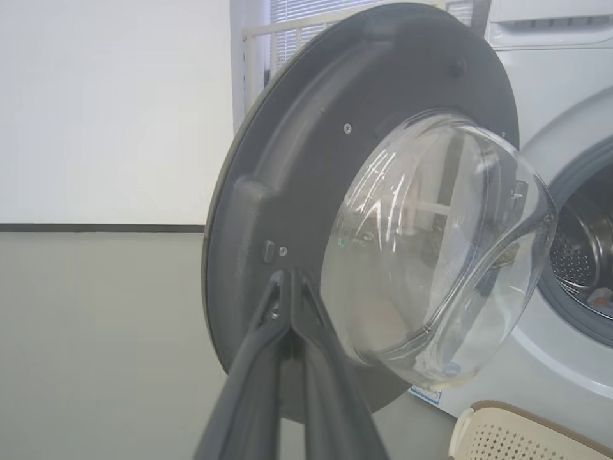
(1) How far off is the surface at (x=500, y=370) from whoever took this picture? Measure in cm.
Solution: roughly 54.6 cm
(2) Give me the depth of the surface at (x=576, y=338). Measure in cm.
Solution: roughly 47.8 cm
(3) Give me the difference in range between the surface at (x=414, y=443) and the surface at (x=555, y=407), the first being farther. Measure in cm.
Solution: roughly 10.7 cm
